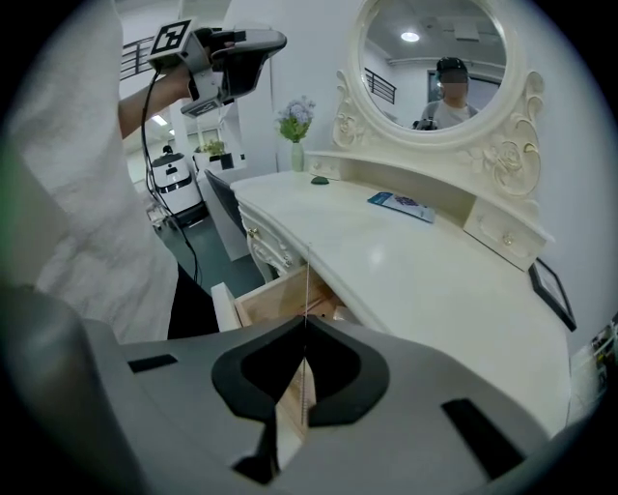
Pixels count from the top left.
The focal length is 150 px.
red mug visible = 0
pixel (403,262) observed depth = 0.160 meters
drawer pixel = (254,302)
